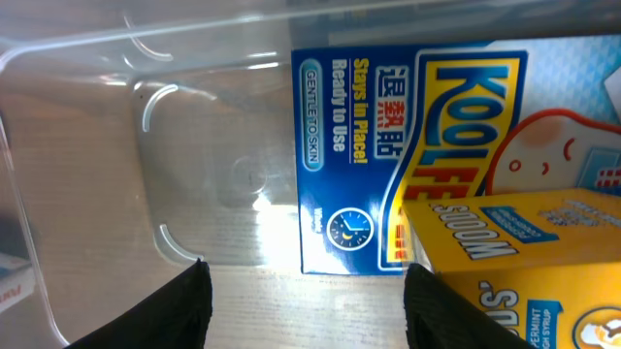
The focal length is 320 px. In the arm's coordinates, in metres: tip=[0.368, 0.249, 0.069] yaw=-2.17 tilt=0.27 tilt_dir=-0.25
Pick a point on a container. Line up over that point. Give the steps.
Container: pixel (147, 100)
Where the gripper would land: (321, 216)
Gap right in the picture ≈ -0.096 m
Gap up in the picture ≈ 0.061 m
Picture right, in the arm's axes = (cos(yaw), sin(yaw)) = (cos(-2.17), sin(-2.17)) = (-0.564, -0.826)
Picture up, in the arm's axes = (-sin(yaw), cos(yaw)) = (0.826, -0.564)
Move = gap right · picture right + gap up · picture up = -0.096 · (-0.564, -0.826) + 0.061 · (0.826, -0.564) = (0.105, 0.045) m
Goal = tip + move = (0.368, 0.249) + (0.105, 0.045) = (0.473, 0.294) m
Distance to move = √(0.105² + 0.045²) = 0.114 m
Lined up already (within 0.02 m)? 0.114 ≥ 0.02, so no
